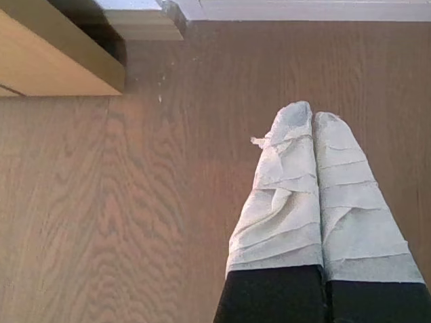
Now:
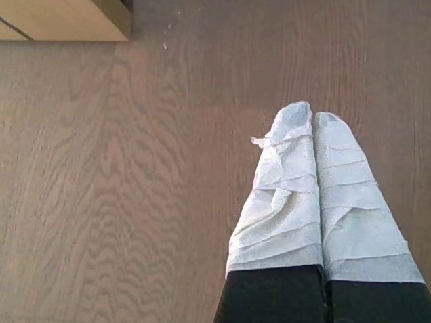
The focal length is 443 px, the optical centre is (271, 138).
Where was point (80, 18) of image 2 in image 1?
[72, 79]
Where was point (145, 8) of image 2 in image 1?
[138, 59]
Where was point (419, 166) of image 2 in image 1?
[423, 217]
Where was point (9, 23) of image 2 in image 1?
[0, 84]
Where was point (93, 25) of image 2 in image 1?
[84, 82]
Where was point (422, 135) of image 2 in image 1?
[425, 185]
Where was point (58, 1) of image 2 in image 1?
[49, 67]
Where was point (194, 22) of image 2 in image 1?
[189, 72]
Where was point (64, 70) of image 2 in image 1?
[58, 126]
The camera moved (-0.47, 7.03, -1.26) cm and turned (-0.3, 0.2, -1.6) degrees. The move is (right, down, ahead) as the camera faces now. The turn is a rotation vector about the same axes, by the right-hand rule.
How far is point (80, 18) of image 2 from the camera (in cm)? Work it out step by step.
Same point in image 1: (72, 79)
Lens distortion: small
Corrected for the turn = (72, 79) rotated by (0.3, -0.2, 1.6) degrees = (72, 71)
Disparity in y = 71 - 18 = 53 px
Pixels from centre = 71 - 138 = -67 px
Depth = (focal length * move down - pixels from centre * move ahead) / disparity = (443 * 7.03 - (-67) * (-1.26)) / 53 = (3114.29 - 84.42) / 53 = 3029.87 / 53 = 57.2 cm
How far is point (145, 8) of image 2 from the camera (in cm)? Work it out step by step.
Same point in image 1: (138, 59)
Lens distortion: small
Corrected for the turn = (138, 59) rotated by (0.3, -0.2, 1.6) degrees = (138, 53)
Disparity in y = 53 - 8 = 45 px
Pixels from centre = 53 - 138 = -85 px
Depth = (focal length * move down - pixels from centre * move ahead) / disparity = (443 * 7.03 - (-85) * (-1.26)) / 45 = (3114.29 - 107.1) / 45 = 3007.19 / 45 = 66.8 cm
